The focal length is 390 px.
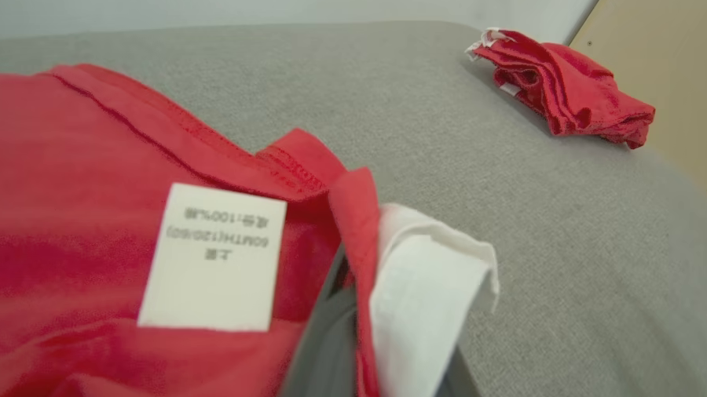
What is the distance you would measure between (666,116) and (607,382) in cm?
116.7

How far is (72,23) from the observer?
0.433 meters

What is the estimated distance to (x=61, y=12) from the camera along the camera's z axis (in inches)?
16.52

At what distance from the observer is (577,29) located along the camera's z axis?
1.250m

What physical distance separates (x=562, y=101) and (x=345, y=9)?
0.451m

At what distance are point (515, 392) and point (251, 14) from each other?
565 mm

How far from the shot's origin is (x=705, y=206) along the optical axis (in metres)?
0.377

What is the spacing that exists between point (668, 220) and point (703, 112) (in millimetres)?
932

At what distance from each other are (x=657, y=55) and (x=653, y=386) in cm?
118.1

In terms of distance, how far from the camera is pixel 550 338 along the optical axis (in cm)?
21.3

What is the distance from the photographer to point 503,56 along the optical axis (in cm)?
35.5

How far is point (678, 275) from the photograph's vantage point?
0.288 m

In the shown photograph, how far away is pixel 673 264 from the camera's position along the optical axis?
294 millimetres

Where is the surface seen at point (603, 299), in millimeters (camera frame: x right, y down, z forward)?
(160, 65, 245)

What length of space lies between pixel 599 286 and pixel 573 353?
0.061 metres

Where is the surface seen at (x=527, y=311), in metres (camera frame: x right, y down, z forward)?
(0.098, 0.064, 0.218)

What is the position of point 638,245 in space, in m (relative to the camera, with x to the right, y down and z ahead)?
(0.219, 0.036, 0.291)

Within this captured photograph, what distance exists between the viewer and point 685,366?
0.236 metres

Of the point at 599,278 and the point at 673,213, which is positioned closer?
the point at 599,278
